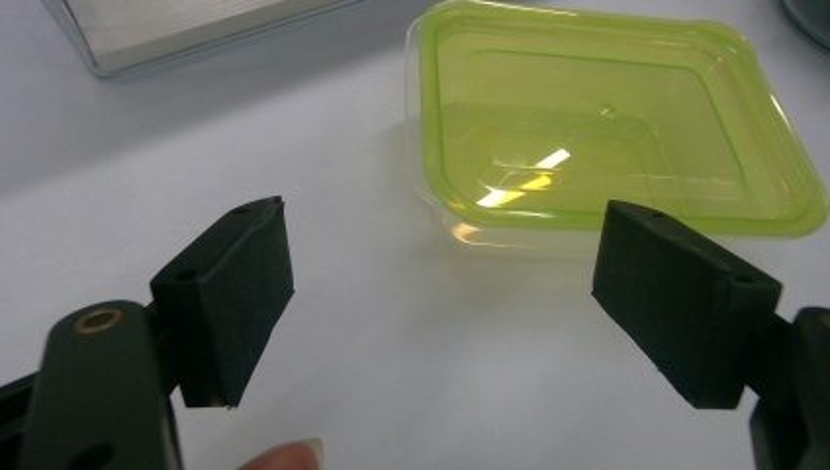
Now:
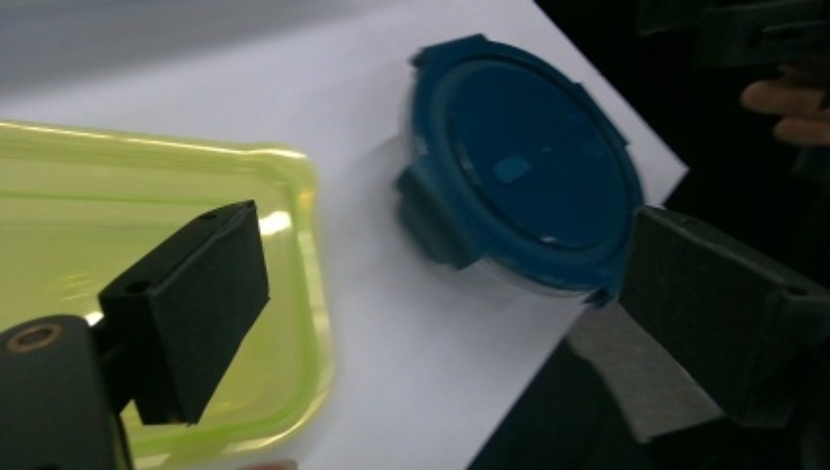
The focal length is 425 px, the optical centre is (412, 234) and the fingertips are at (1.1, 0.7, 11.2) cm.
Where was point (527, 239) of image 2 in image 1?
out of view
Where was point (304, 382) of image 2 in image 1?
[806, 195]
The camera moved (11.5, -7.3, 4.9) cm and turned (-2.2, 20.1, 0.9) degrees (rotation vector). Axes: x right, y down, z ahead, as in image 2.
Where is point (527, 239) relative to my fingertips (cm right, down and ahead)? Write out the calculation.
In image 1: out of view, so can't triangulate
Depth ≈ 18.6 cm
Right of the camera = (x - centre x) · depth / focal length = (527 - 412) · 18.6 / 425 = 5.0 cm
Down from the camera = (y - centre y) · depth / focal length = (239 - 234) · 18.6 / 425 = 0.2 cm
Offset = (right, down, depth) - fingertips = (5.0, 0.2, 18.6) - (1.1, 0.7, 11.2) = (3.9, -0.5, 7.4) cm
Would the fingertips close on that exact spot? no
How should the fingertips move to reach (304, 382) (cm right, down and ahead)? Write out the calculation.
In image 1: (806, 195)
Lens distortion: small
Without the rotation = (806, 195) rotated by (2.2, -20.1, -0.9) degrees = (590, 184)
Shift in x = 590 - 304 = 286 px
Pixels from centre = 590 - 412 = 178 px
Depth = (focal length · move right - pixels from centre · move ahead) / shift = (425 · 11.5 - 178 · 4.9) / 286 = (4887.5 - 872.2) / 286 = 4015.3 / 286 = 14.0 cm
Right of the camera = (x - centre x) · depth / focal length = (304 - 412) · 14.0 / 425 = -3.6 cm
Down from the camera = (y - centre y) · depth / focal length = (382 - 234) · 14.0 / 425 = 4.9 cm
Offset = (right, down, depth) - fingertips = (-3.6, 4.9, 14.0) - (1.1, 0.7, 11.2) = (-4.7, 4.2, 2.8) cm
Would the fingertips close on that exact spot? no
